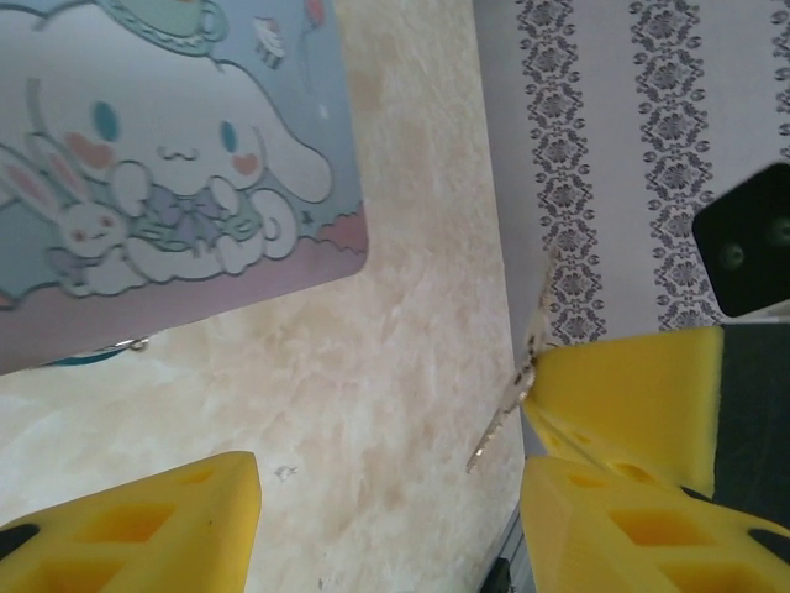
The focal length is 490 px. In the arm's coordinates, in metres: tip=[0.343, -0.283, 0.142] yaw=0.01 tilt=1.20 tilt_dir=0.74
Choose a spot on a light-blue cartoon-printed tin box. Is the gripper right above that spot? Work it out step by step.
Light-blue cartoon-printed tin box: at (179, 178)
Spot straight below the gripper: (39, 447)
Offset right in the image ≈ -0.016 m (measured in the arm's xy plane; from this camera angle, the point appears right of the landing spot)
Offset up in the image ≈ 0.067 m
Image right, in the arm's axes = (cos(yaw), sin(yaw)) = (cos(0.01), sin(0.01)) = (1.000, 0.010)
Image up, in the arm's axes = (-sin(yaw), cos(yaw)) = (-0.010, 1.000)
Move = offset right × image right + offset up × image up = -0.016 × (1.000, 0.010) + 0.067 × (-0.010, 1.000) = (-0.017, 0.067) m
Goal = tip + move = (0.343, -0.283) + (-0.017, 0.067) = (0.326, -0.216) m
Length of the move = √((-0.017)² + 0.067²) = 0.069 m
Lined up (within 0.02 m)? 0.069 ≥ 0.02, so no
